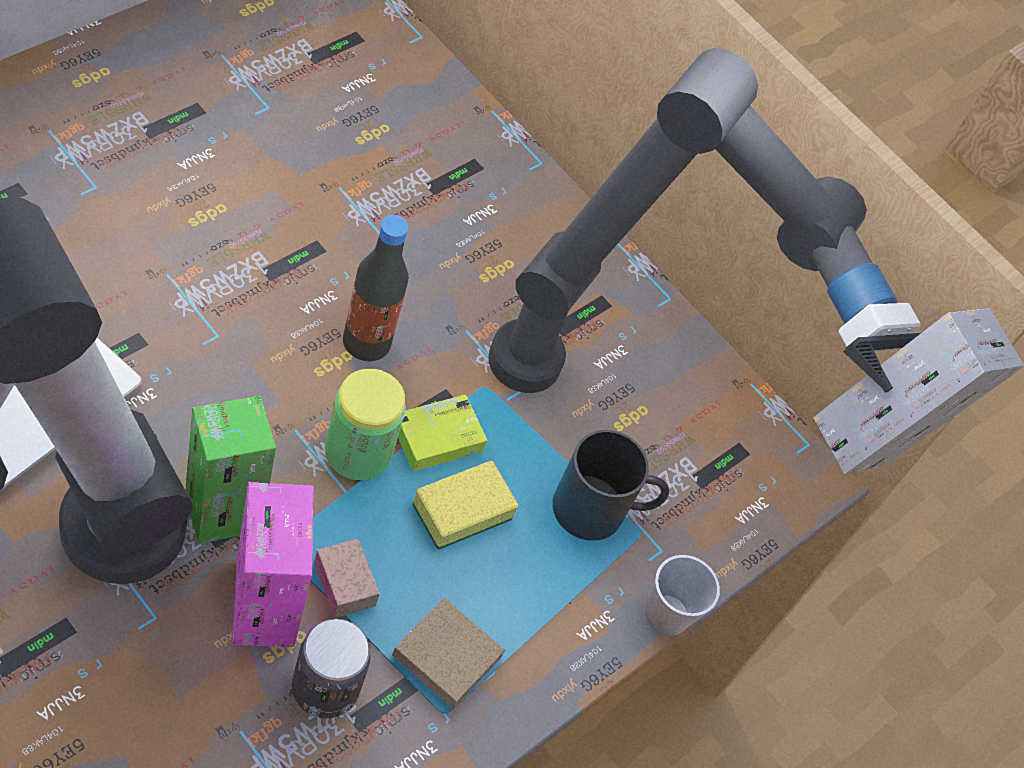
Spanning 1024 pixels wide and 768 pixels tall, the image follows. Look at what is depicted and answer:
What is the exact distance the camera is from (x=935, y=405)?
161.5cm

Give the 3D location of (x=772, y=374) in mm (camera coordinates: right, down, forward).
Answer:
(343, -13, 2143)

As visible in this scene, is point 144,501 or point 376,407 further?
point 376,407

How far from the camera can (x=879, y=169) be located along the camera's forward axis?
1.820 m

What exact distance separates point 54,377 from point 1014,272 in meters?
1.011

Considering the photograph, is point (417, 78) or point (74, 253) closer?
point (74, 253)

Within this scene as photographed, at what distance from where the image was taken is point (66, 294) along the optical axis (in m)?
1.284

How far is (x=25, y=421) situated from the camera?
182.3 centimetres

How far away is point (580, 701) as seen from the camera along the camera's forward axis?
1.794 m

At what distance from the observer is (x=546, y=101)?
7.353ft

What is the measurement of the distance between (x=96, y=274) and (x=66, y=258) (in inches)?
25.66

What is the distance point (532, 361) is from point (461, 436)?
5.37 inches

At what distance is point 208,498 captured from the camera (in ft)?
5.627

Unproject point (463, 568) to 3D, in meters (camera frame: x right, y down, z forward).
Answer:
(-0.055, 0.209, 1.848)

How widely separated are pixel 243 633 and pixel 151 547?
13.9 centimetres

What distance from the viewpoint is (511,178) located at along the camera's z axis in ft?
7.141

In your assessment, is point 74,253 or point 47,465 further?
point 74,253

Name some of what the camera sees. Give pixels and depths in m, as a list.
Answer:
- mug (608,474): 1.929 m
- jar (331,668): 1.641 m
